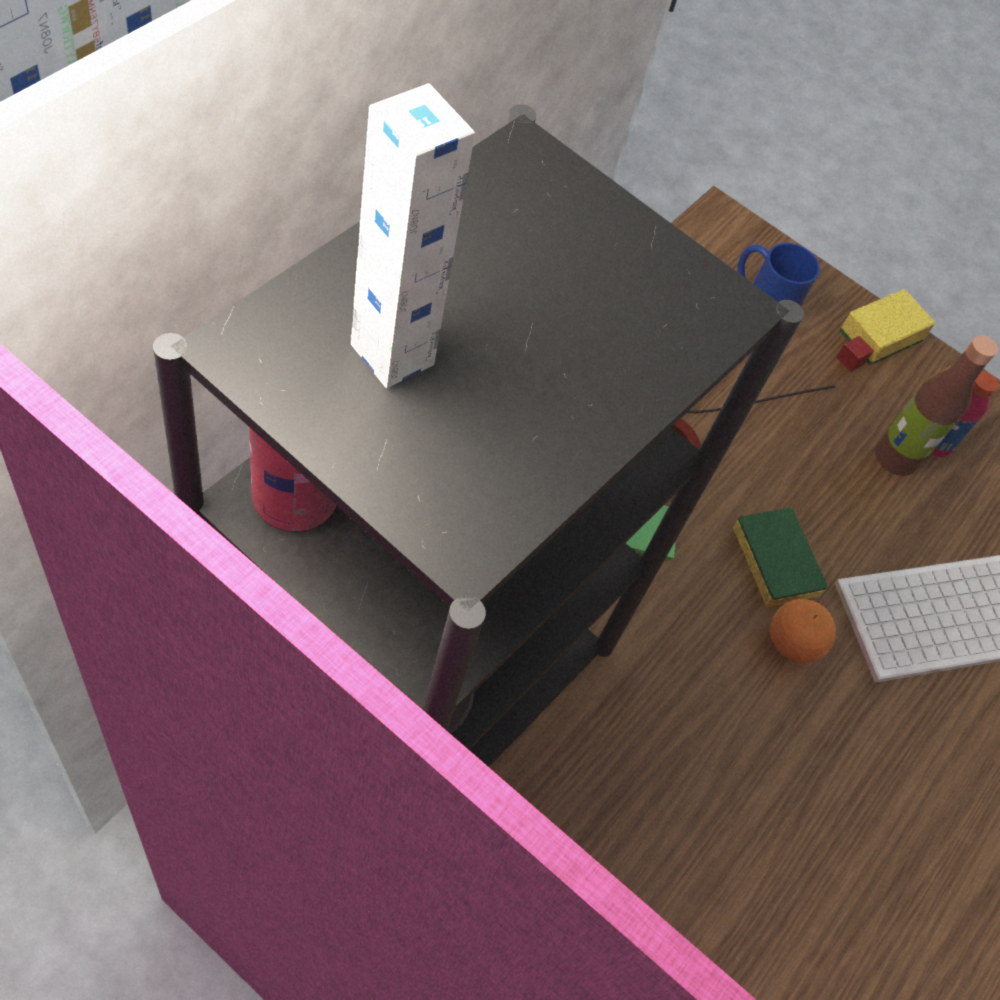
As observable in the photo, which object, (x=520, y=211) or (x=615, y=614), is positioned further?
(x=615, y=614)

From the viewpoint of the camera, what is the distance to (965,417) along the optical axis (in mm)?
1493

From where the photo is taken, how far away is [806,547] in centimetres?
142.8

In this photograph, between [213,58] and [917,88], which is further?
[917,88]

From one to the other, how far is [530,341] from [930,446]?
85.7 centimetres

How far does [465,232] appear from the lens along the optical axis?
843 millimetres

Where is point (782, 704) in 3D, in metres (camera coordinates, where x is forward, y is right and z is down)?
(1.344, 0.318, 0.230)

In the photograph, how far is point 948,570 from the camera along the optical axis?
145.4cm

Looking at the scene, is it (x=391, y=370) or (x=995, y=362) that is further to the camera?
(x=995, y=362)

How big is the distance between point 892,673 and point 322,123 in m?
0.866

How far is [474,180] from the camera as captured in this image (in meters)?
0.871

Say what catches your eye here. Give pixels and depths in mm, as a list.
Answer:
- bottle (933, 410): 1430 mm

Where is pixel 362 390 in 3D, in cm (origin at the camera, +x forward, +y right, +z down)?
(75.8, -8.7, -7.0)

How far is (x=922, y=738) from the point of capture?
1.349 m

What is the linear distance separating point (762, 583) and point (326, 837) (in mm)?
692

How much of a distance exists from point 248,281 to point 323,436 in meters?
0.548

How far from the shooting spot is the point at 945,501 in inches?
60.24

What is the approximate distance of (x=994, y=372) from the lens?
2.772 metres
